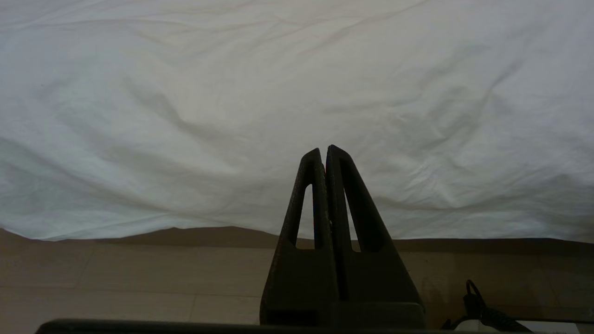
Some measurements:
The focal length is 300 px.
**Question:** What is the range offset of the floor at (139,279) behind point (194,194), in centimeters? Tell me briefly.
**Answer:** Looks like 41.6 cm.

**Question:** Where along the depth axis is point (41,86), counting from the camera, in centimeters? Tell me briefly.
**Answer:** 34.9 cm.

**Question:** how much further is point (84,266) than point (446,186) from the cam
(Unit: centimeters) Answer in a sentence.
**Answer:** My estimate is 46.3 cm.

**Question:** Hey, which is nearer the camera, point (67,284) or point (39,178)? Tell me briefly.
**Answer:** Closer: point (39,178)

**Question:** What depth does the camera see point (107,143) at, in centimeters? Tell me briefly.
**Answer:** Looks like 35.1 cm.

